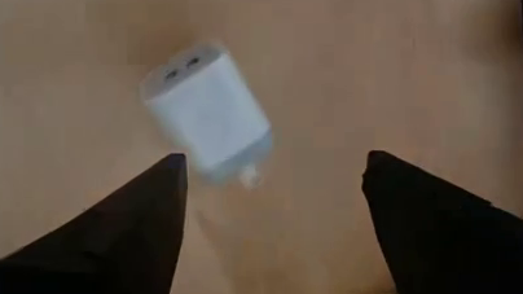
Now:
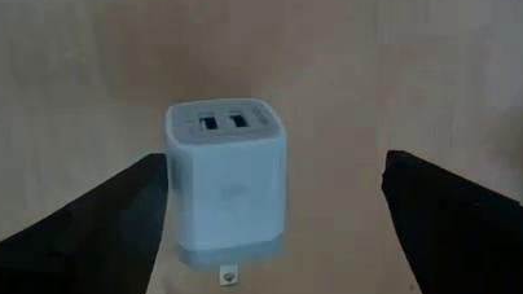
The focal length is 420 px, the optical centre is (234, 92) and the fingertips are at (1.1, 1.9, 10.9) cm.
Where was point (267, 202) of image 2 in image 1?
[239, 108]
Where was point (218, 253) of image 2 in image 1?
[228, 164]
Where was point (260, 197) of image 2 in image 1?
[231, 107]
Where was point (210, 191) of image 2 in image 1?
[194, 121]
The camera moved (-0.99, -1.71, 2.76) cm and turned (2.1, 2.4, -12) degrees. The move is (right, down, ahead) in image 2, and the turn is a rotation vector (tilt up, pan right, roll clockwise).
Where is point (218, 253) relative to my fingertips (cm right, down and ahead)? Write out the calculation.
Same point in image 1: (228, 164)
Lens distortion: small
Without the rotation = (228, 164) rotated by (-2.1, -2.4, 12) degrees = (194, 175)
Shift in y = 175 − 253 = -78 px
Pixels from centre = 175 − 92 = 83 px
Depth = (focal length × move down − pixels from centre × move ahead) / shift = (420 × (-1.71) − 83 × 2.76) / (-78) = (-718.2 − 229.08) / (-78) = -947.28 / (-78) = 12.1 cm
Right of the camera = (x − centre x) × depth / focal length = (218 − 234) × 12.1 / 420 = -0.5 cm
Down from the camera = (y − centre y) × depth / focal length = (253 − 92) × 12.1 / 420 = 4.6 cm
From the fingertips = (right, down, depth) − fingertips = (-0.5, 4.6, 12.1) − (1.1, 1.9, 10.9) = (-1.6, 2.7, 1.2) cm
Would closing now pinch that exact spot? no
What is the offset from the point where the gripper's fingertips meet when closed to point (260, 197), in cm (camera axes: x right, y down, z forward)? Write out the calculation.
Same point in image 1: (231, 107)
Lens distortion: small
Without the rotation = (231, 107) rotated by (-2.1, -2.4, 12) degrees = (209, 120)
Shift in y = 120 − 197 = -77 px
Pixels from centre = 120 − 92 = 28 px
Depth = (focal length × move down − pixels from centre × move ahead) / shift = (420 × (-1.71) − 28 × 2.76) / (-77) = (-718.2 − 77.28) / (-77) = -795.48 / (-77) = 10.3 cm
Right of the camera = (x − centre x) × depth / focal length = (260 − 234) × 10.3 / 420 = 0.6 cm
Down from the camera = (y − centre y) × depth / focal length = (197 − 92) × 10.3 / 420 = 2.6 cm
From the fingertips = (right, down, depth) − fingertips = (0.6, 2.6, 10.3) − (1.1, 1.9, 10.9) = (-0.5, 0.7, -0.6) cm
Would closing now pinch that exact spot? yes
